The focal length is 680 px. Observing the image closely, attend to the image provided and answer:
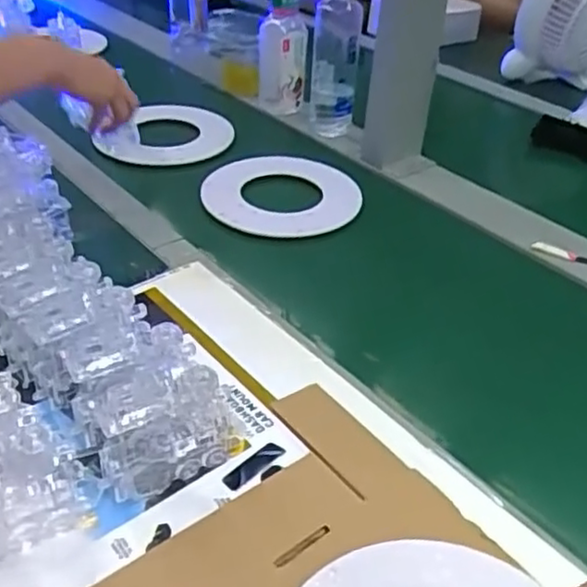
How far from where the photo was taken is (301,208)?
0.819 m

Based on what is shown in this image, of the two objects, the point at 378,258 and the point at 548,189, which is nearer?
the point at 378,258

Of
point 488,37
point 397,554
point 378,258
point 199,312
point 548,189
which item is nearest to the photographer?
point 397,554

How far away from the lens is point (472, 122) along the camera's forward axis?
1.144m

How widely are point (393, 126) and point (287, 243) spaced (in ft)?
0.967

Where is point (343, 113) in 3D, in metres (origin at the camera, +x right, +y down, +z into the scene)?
(0.072, -0.261, 0.980)

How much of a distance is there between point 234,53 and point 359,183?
0.428 metres

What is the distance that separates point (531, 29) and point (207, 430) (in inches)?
36.83

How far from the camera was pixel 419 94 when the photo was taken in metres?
0.915

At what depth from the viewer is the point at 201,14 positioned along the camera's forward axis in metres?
1.225

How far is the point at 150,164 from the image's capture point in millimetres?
927

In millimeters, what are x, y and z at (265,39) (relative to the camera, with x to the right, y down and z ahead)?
(-40, -367, 974)

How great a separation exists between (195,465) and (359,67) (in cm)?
63.9

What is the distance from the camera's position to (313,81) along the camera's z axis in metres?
0.983

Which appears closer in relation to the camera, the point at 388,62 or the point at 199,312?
the point at 199,312

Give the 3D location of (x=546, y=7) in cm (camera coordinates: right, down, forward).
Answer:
(40.6, -45.8, 108.0)

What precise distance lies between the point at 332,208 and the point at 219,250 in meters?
0.144

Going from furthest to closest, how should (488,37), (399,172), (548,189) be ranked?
(488,37)
(548,189)
(399,172)

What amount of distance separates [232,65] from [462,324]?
2.035 ft

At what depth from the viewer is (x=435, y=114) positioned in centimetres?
116.3

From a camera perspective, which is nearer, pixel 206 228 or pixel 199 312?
pixel 199 312

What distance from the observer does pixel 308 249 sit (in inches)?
30.79

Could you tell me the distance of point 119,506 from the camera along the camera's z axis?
0.469m
